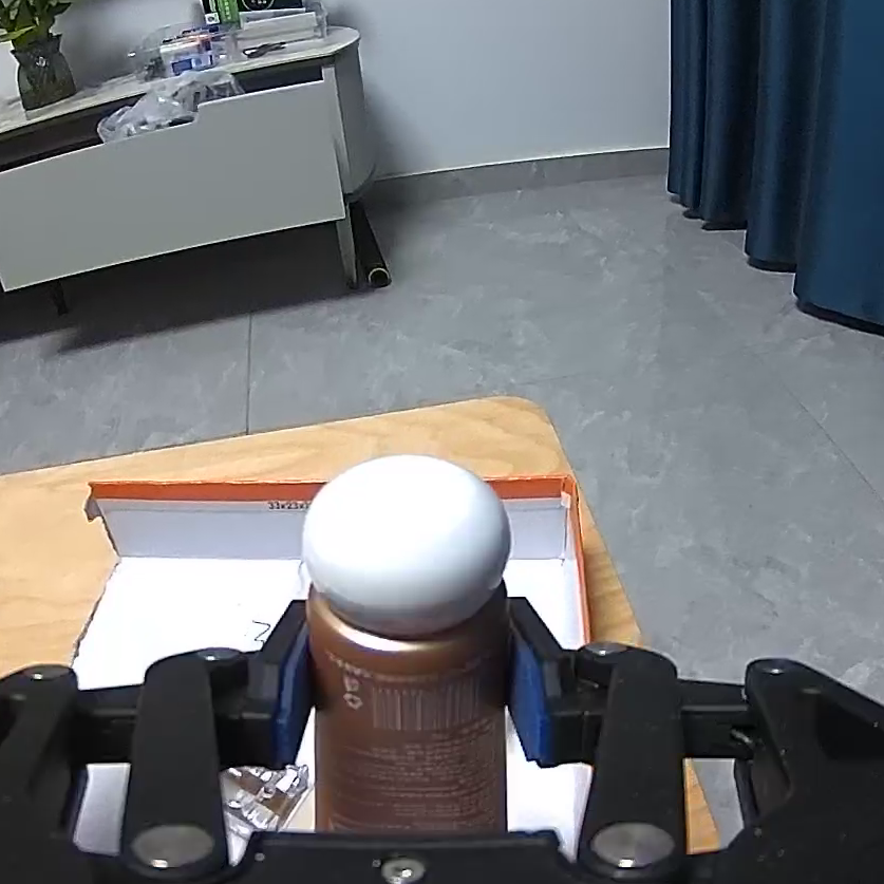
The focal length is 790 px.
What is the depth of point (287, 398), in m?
1.196
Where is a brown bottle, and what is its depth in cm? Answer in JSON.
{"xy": [410, 703], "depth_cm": 11.3}
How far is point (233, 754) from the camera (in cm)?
9.6
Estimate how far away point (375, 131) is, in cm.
164.3
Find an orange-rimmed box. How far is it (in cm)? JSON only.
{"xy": [547, 534], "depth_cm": 34.7}
